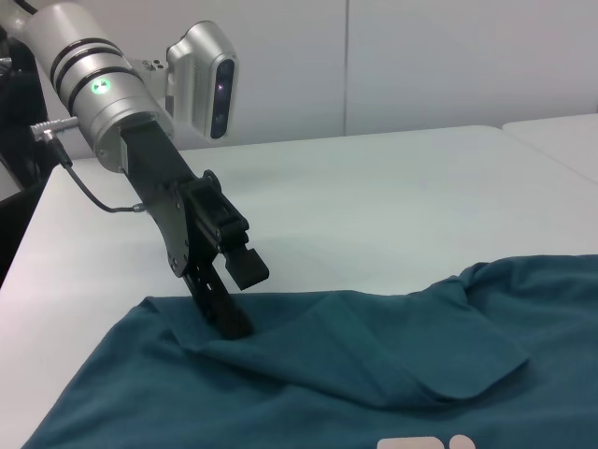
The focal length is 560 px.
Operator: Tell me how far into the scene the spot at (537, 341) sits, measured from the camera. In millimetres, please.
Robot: Around 366 mm.
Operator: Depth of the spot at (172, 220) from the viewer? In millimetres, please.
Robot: That's 353 mm.
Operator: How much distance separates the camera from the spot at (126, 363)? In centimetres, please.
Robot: Somewhere near 33.5 cm.
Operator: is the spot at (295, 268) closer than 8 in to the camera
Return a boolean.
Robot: False
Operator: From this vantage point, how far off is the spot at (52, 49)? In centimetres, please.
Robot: The camera is 39.2 cm from the spot at (52, 49).
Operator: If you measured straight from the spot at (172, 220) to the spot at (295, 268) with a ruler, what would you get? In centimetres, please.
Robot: roughly 14.2 cm
